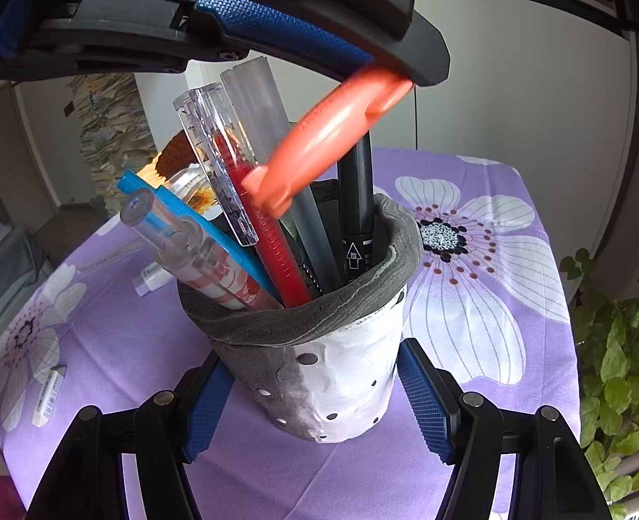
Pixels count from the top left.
Question: depth of the cup at (x=339, y=368)
A: 389 mm
B: 126 mm
C: 71 mm
D: 221 mm
Answer: C

Question: Distance of pixel (x=254, y=413) from camera < 300 mm?
A: Yes
B: No
Answer: A

Question: How far away from the viewer does pixel (x=96, y=224) sit?
A: 2889 mm
B: 1640 mm
Answer: B

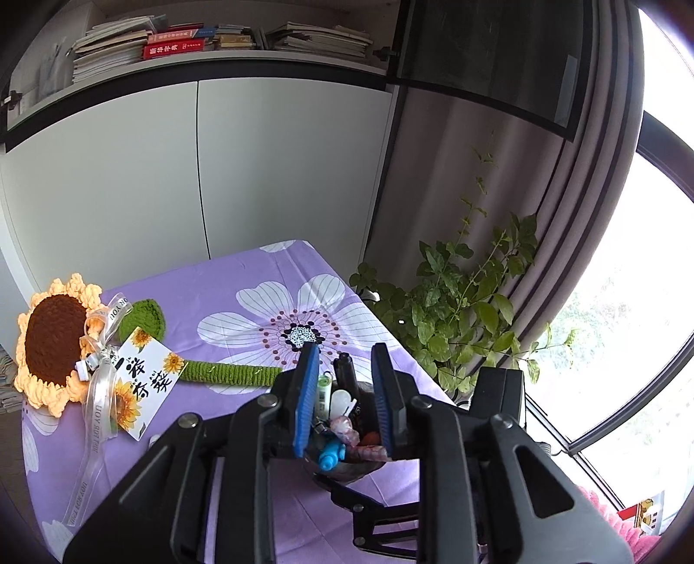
Question: depth of the curtain at (x=542, y=195)
A: 475 mm
B: 764 mm
Answer: A

Question: Distance of the card at (x=145, y=382) from camera < 420 mm?
A: Yes
B: No
Answer: A

Question: How far away from the viewer does pixel (x=421, y=96) sit?
A: 881 mm
B: 617 mm
Answer: B

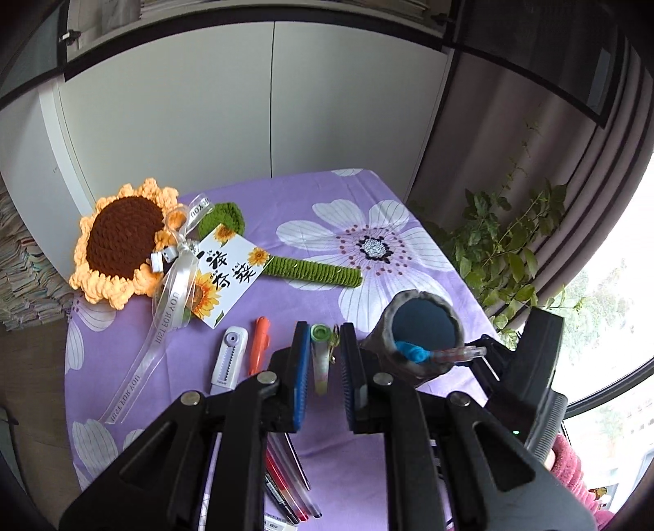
Question: depth of the green-capped pen at (x=320, y=360)
A: 213 mm
B: 120 mm
Answer: B

Question: Distance of pixel (x=407, y=124) from camera < 940 mm?
A: Yes
B: No
Answer: A

Question: How far away from the viewer does the crochet sunflower at (x=122, y=241) sit?
A: 596 mm
B: 366 mm
C: 225 mm
Answer: C

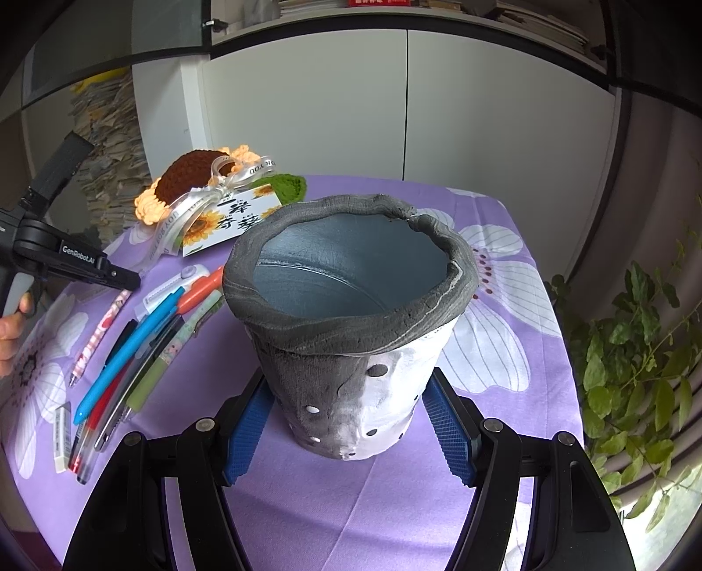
Question: depth of pixel (x=535, y=103)
A: 756 mm
B: 3419 mm
C: 355 mm
D: 1607 mm
Answer: C

Question: Distance of pixel (x=266, y=326) from camera < 100 mm?
A: No
B: Yes
Answer: B

Question: How far away from the viewer does pixel (x=205, y=214) sit?
A: 133 mm
B: 72 mm
C: 247 mm
Answer: C

